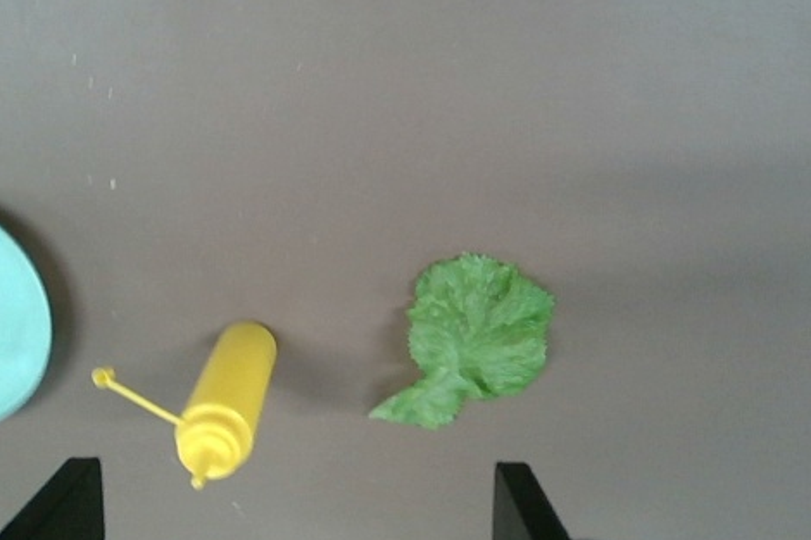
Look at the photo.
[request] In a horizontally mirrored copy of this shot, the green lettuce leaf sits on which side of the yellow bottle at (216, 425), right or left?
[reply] Left.
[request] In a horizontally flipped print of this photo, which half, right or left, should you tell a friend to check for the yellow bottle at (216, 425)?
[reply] Right.
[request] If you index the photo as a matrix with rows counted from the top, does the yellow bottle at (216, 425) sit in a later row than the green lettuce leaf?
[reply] Yes.
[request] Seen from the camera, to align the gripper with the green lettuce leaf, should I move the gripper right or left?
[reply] Right.
